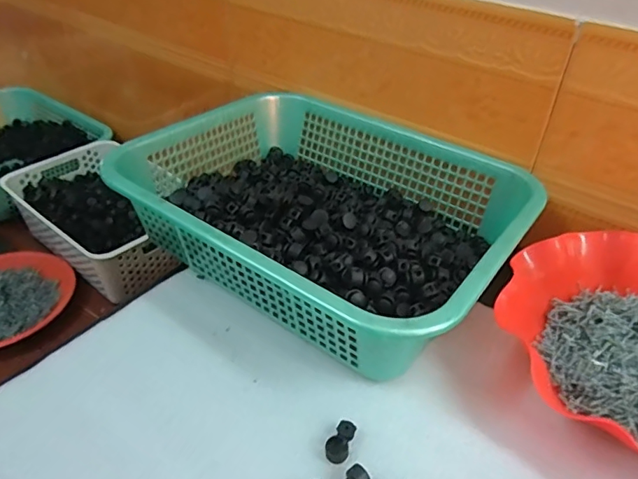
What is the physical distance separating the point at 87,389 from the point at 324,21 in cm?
48.3

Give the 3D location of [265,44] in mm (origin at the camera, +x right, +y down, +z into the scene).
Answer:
(-75, -274, 690)

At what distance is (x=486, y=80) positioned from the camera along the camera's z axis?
1.694ft

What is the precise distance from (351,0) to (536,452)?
49.8 centimetres

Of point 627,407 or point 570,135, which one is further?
point 570,135

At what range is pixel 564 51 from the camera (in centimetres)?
45.6

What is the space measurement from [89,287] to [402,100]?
21.63 inches

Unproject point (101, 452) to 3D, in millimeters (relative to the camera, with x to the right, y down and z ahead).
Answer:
(-161, 157, 384)

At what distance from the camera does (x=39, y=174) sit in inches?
35.19

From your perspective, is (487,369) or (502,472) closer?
(502,472)

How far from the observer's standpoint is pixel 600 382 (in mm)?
397

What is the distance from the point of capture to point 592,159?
49.3cm

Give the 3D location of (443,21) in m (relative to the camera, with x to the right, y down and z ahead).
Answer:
(0.132, -0.231, 0.516)

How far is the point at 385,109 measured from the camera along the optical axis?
0.613 m

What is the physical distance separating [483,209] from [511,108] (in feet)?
0.374

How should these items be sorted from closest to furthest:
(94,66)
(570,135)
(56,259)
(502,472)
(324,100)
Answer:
1. (502,472)
2. (570,135)
3. (324,100)
4. (56,259)
5. (94,66)

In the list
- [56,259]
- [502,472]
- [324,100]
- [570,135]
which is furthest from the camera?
[56,259]

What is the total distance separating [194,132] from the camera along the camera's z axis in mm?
602

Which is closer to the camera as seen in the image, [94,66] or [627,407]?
[627,407]

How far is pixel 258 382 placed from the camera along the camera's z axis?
427mm

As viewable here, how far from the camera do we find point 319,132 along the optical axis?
67.8 centimetres

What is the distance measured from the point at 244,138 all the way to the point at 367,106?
16.7 centimetres

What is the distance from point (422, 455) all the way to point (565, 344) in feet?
0.547
